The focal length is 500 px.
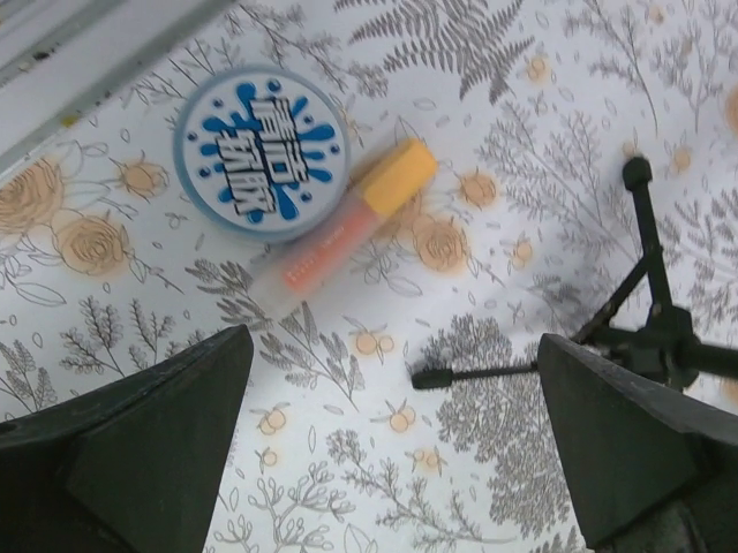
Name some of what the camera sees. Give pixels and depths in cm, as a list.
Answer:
- small black tripod (657, 334): 22.7 cm
- round blue-and-white tub (261, 153): 18.4 cm
- orange marker (351, 224): 24.8 cm

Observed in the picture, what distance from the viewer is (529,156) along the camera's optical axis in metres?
0.284

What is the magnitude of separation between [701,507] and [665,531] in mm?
13

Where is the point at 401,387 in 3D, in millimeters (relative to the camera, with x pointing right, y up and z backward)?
(18, -61, -269)

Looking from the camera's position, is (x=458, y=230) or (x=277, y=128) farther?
(x=458, y=230)

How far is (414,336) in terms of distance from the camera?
270mm

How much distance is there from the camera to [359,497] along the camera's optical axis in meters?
0.264

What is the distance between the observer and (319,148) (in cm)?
18.8

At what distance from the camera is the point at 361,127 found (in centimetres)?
26.3

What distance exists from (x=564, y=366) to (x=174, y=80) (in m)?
0.220

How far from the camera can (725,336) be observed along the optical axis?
31.8 centimetres

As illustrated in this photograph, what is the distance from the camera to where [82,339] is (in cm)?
23.5

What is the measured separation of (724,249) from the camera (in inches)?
12.50

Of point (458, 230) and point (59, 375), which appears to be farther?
point (458, 230)

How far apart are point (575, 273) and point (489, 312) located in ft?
0.202

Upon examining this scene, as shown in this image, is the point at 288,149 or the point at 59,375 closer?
the point at 288,149

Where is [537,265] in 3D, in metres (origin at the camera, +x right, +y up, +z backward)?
(0.100, 0.006, -0.286)

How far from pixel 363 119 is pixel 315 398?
0.148m
